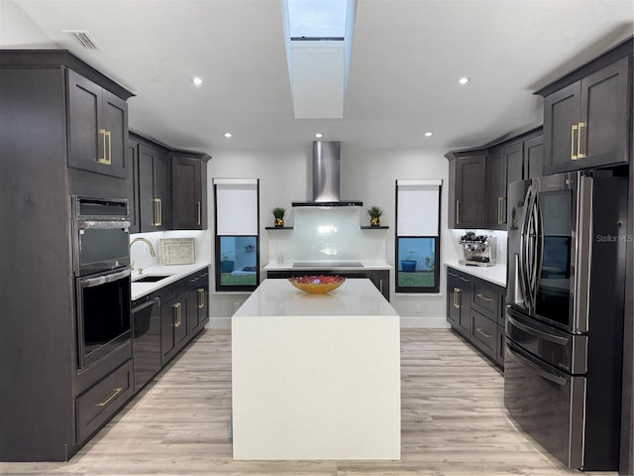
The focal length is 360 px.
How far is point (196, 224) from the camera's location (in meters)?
5.01

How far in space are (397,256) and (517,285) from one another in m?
2.71

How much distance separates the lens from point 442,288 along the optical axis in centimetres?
535

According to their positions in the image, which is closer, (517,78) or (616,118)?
(616,118)

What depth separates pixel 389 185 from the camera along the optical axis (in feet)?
17.6

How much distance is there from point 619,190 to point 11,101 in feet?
12.3

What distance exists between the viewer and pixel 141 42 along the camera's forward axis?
90.0 inches

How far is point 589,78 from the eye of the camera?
233cm

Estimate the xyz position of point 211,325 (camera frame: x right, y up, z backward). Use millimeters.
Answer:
(-1563, -1299, -5359)

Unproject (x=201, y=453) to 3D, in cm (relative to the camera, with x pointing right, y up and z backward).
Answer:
(-78, -146, -246)

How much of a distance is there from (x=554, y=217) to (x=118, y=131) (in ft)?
10.6

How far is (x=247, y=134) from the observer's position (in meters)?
4.43

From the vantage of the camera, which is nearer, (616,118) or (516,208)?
(616,118)

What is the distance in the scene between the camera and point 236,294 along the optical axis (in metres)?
5.33

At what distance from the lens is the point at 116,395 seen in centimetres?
279

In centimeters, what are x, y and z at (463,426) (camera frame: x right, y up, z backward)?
(111, -144, -276)

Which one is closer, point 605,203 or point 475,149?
point 605,203

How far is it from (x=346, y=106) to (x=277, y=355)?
2.38m

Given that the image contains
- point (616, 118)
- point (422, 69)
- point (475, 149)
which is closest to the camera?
point (616, 118)

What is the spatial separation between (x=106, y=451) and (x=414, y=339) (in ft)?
11.8

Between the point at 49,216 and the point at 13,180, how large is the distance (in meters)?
0.31

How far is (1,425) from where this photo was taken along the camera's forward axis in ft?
7.64

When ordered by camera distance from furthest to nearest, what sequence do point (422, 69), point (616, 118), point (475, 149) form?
point (475, 149) → point (422, 69) → point (616, 118)
